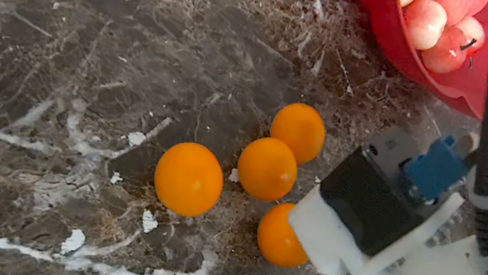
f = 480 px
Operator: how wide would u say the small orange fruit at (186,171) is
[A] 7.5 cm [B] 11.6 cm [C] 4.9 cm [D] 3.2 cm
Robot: D
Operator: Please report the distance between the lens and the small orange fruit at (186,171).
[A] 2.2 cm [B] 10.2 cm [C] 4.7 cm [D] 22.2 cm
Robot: D
